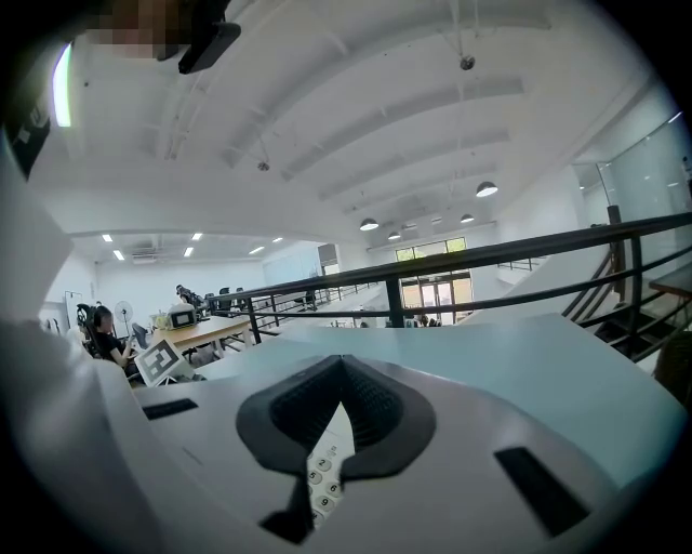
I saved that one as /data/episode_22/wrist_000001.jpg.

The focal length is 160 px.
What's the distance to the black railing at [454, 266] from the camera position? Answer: 2.0 feet
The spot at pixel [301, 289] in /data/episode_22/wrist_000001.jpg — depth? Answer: 3.4 feet
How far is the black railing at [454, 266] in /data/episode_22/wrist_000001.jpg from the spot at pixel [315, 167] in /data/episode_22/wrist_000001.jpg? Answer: 14.3 feet
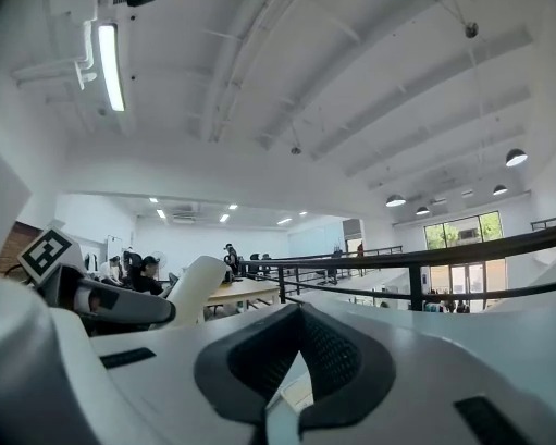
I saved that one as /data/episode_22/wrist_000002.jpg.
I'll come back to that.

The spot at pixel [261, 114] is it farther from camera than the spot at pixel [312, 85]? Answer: yes
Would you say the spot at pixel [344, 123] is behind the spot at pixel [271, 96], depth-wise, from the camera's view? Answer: yes
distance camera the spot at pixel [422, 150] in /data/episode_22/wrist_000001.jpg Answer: 10.7 feet
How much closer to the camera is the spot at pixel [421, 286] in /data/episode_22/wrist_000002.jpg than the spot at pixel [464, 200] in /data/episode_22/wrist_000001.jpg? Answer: 14.6 feet
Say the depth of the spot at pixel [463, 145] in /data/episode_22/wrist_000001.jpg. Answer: 9.0 feet
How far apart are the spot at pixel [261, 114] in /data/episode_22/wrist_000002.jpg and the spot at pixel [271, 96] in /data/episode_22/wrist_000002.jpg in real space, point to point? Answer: 1.6 feet
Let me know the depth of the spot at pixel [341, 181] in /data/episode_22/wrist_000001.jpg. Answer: 14.8 feet
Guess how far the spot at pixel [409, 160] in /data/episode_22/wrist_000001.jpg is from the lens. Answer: 11.9 feet
